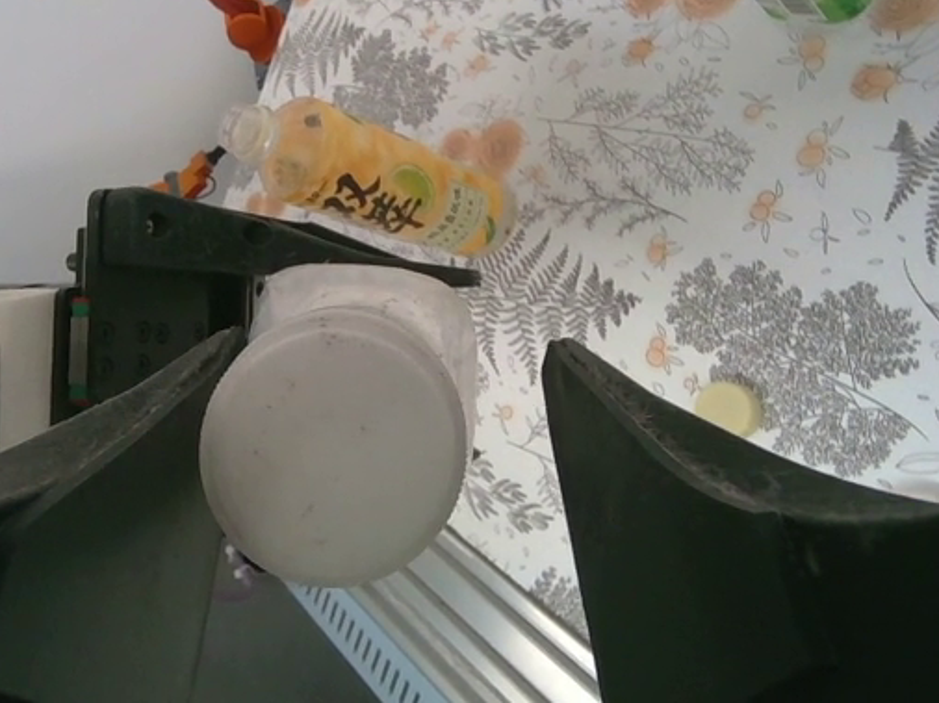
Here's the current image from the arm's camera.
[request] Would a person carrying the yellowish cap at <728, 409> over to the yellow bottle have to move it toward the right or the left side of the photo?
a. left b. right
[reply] a
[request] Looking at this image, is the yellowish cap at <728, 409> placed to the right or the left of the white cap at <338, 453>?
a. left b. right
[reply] b
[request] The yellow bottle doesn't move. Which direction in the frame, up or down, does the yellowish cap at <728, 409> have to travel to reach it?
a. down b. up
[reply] b
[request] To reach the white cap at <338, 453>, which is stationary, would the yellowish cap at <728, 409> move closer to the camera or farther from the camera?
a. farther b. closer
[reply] b
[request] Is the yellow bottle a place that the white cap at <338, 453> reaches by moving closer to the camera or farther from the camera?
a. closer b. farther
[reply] b
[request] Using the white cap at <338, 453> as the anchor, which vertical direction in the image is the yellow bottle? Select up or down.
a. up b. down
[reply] a
